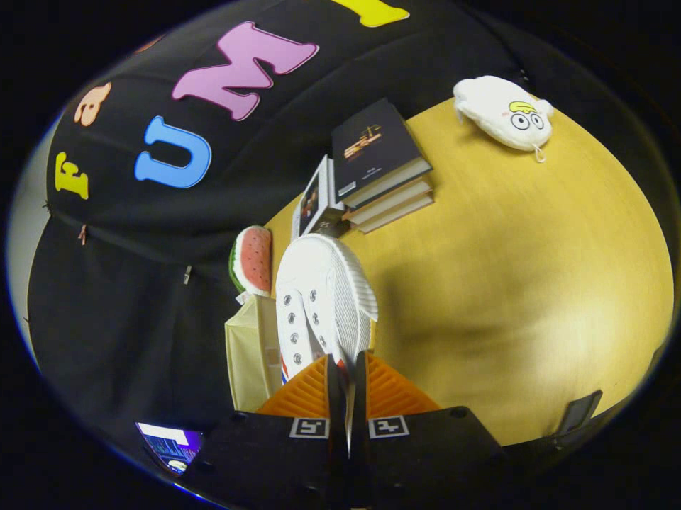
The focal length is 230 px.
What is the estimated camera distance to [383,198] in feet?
1.206

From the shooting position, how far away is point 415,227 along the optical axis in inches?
15.55

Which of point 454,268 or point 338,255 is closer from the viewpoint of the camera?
point 338,255

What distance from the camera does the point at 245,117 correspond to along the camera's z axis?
53.5 cm

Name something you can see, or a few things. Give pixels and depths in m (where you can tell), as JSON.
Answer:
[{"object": "watermelon-slice toy", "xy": [252, 261], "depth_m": 0.687}, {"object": "black cloth wall", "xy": [123, 297]}, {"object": "pale cream storage box", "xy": [247, 361], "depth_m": 0.450}, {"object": "white plush toy", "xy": [506, 113]}]

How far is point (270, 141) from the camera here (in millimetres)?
630

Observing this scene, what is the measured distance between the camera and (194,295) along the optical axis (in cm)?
103.5

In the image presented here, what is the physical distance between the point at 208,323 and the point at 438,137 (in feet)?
4.165

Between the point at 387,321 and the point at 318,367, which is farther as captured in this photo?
the point at 387,321

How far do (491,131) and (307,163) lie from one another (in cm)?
59.9

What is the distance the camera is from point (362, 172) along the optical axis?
1.167 ft

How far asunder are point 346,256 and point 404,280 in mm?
247

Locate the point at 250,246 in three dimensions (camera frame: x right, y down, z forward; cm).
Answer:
(-29.0, -3.4, 70.9)

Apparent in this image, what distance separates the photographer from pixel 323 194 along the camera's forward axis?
1.424 feet

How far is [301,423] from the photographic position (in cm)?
6.1

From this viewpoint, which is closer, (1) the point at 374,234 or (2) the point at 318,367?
(2) the point at 318,367

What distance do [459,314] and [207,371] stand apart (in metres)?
1.142

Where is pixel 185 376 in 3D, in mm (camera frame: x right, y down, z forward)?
(-748, 648, 772)
